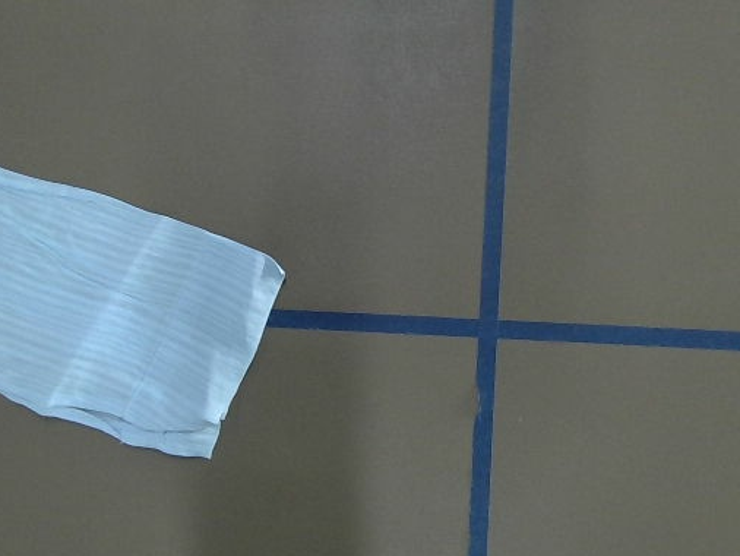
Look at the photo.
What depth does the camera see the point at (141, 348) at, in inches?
14.2 inches.

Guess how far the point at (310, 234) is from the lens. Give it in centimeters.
About 36.1 centimeters from the camera.

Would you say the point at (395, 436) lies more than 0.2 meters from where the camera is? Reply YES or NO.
YES

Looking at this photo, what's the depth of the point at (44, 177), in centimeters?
I'd estimate 37.2 centimeters.

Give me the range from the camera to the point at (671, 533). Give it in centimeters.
Roughly 33.8 centimeters from the viewpoint.

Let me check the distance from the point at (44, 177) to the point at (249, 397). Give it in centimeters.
It's about 16.5 centimeters.

